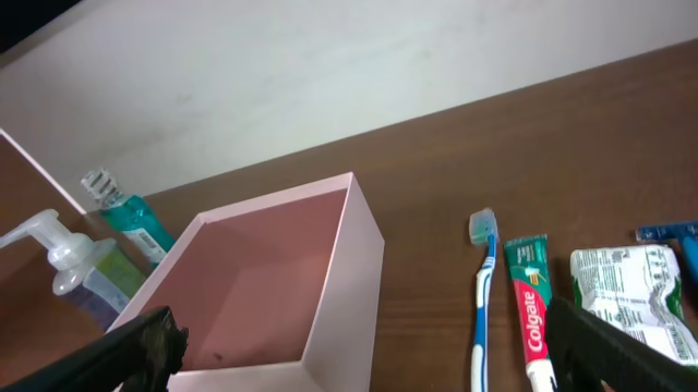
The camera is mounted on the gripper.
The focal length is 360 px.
**Question:** Is the statement 'the bottle at column 124, row 208 is to the right of the gripper, as the camera sees it' true or false?
**Answer:** false

**Question:** If the bottle at column 124, row 208 slid a bit leftward in the camera's view, would the room between it and the gripper become smaller or larger?
**Answer:** larger

